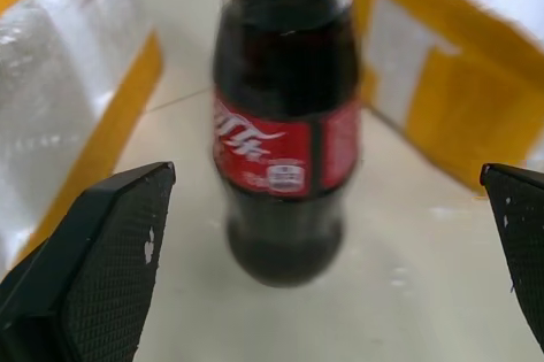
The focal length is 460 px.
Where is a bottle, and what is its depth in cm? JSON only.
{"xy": [285, 58], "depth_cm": 13.2}
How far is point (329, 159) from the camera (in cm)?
15.5
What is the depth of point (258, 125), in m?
0.144
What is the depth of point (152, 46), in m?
0.292
